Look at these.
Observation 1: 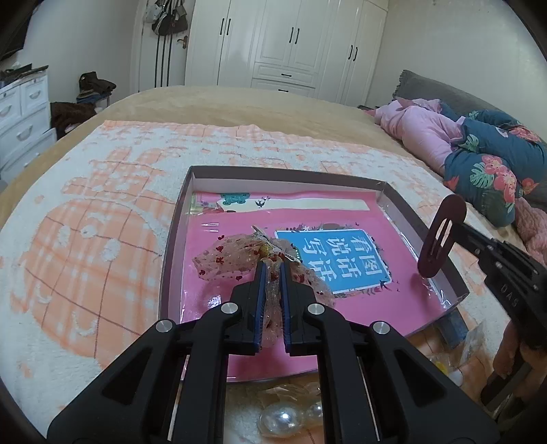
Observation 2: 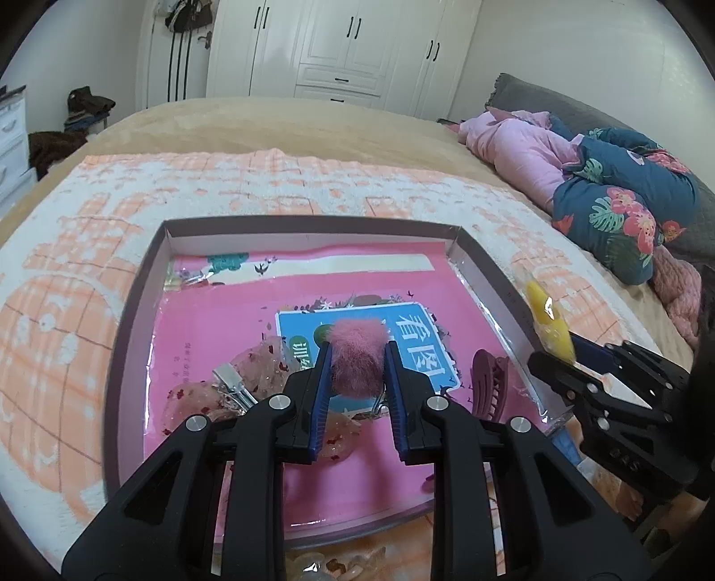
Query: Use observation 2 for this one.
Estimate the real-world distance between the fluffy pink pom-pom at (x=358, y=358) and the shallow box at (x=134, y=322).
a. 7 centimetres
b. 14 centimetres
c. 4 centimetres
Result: b.
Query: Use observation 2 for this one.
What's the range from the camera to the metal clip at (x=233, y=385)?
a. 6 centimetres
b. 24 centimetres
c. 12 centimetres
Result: c.
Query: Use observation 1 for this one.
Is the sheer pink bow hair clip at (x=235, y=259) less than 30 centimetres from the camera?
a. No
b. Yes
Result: b.
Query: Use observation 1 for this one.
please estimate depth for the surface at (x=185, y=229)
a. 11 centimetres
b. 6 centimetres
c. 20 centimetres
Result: c.
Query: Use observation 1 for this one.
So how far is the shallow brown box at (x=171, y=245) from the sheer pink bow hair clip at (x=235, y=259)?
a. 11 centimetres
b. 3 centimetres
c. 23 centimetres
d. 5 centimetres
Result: d.
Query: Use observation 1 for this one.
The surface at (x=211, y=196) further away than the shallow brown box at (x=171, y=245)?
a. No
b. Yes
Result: b.
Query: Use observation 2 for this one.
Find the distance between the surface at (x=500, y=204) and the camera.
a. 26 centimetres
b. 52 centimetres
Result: b.
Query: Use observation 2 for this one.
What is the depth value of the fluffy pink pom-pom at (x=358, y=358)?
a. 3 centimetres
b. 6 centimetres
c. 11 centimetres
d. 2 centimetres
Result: c.
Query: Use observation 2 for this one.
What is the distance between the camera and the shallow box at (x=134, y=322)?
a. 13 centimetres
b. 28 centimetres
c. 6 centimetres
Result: a.
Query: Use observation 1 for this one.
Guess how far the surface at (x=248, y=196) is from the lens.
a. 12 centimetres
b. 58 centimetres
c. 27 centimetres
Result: c.
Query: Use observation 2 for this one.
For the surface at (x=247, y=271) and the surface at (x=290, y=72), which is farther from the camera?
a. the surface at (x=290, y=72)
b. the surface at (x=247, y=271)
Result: a.
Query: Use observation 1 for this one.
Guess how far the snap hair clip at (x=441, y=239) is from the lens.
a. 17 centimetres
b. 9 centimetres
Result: a.
